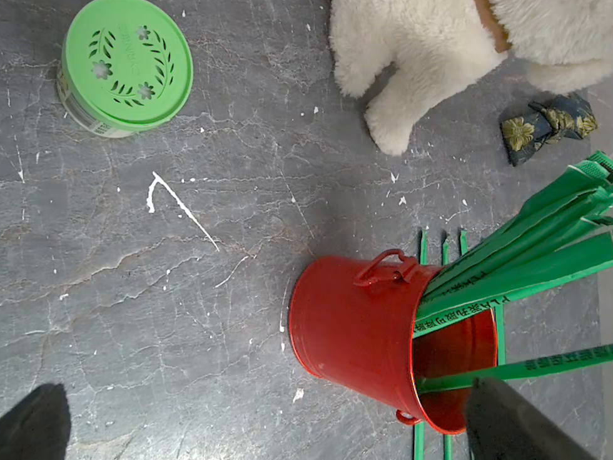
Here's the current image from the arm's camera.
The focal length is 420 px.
Which half of the frame is the worse place to drop a tool that must not touch the green-lidded jar, left or right?

left

If the robot shifts sideways to the camera's left, does it go away from or toward the green-lidded jar?

toward

